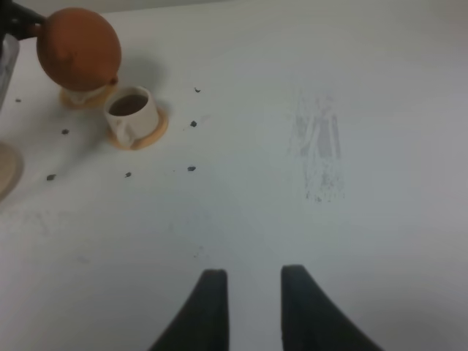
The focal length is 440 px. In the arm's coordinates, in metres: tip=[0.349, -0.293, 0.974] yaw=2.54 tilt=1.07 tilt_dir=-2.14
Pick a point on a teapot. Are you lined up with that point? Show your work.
Teapot: at (79, 47)
Going straight down, the gripper lands: below the picture
Gap right in the picture ≈ -0.162 m
Gap up in the picture ≈ 0.321 m
Picture right, in the arm's axes = (cos(yaw), sin(yaw)) = (cos(2.54), sin(2.54)) = (-0.824, 0.566)
Picture up, in the arm's axes = (-sin(yaw), cos(yaw)) = (-0.566, -0.824)
Move = gap right * picture right + gap up * picture up = -0.162 * (-0.824, 0.566) + 0.321 * (-0.566, -0.824) = (-0.048, -0.356) m
Target = tip + move = (0.349, -0.293) + (-0.048, -0.356) = (0.301, -0.649) m
Length of the move = sqrt((-0.048)^2 + (-0.356)^2) = 0.359 m
Lined up (within 0.02 m)? 0.359 >= 0.02, so no
